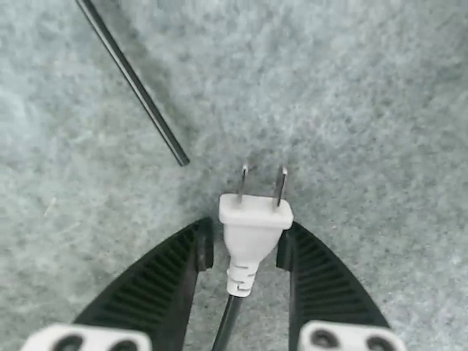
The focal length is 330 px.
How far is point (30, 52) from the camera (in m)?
0.100
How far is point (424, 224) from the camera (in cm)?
13.6
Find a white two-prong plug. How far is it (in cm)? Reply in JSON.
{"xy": [256, 221], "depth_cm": 10.8}
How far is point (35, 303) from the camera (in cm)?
13.3
